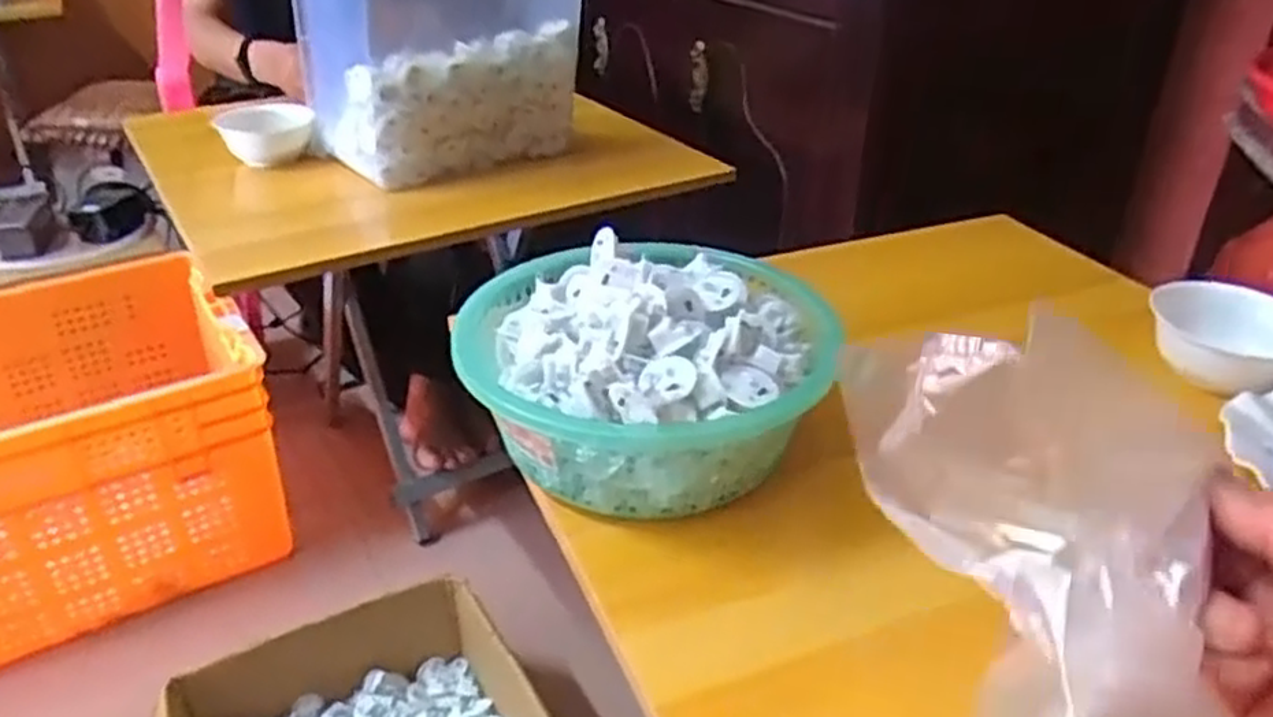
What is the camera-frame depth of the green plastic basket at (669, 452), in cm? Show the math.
Edge pixels: (450, 342), (842, 342)
True size parallel to the image plane ≈ 25.6 cm
Size in pixels = 842 - 450 = 392 px
Focal length ≈ 920 px
Distance = focal length × true size / size in pixels = 920 × 25.6 / 392 = 60.1 cm
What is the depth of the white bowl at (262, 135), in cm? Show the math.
Edge pixels: (210, 123), (313, 123)
True size parallel to the image plane ≈ 12.7 cm
Size in pixels = 313 - 210 = 103 px
Distance = focal length × true size / size in pixels = 920 × 12.7 / 103 = 113.4 cm
